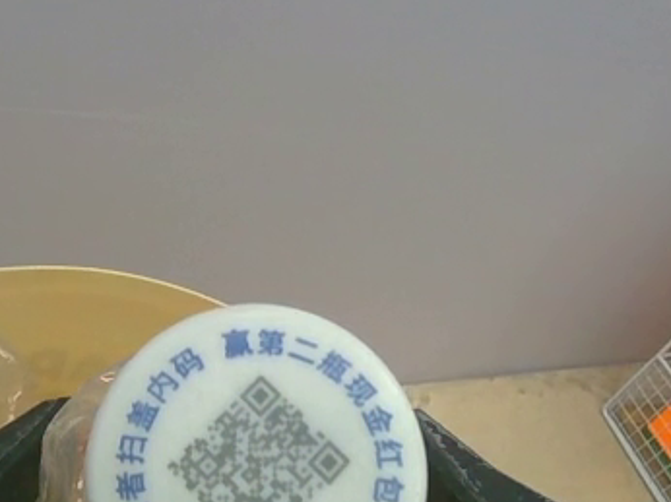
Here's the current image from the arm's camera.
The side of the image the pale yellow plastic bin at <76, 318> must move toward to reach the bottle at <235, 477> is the right.
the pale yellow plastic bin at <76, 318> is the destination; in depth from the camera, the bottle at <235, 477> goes farther
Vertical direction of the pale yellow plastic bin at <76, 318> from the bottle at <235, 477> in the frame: up
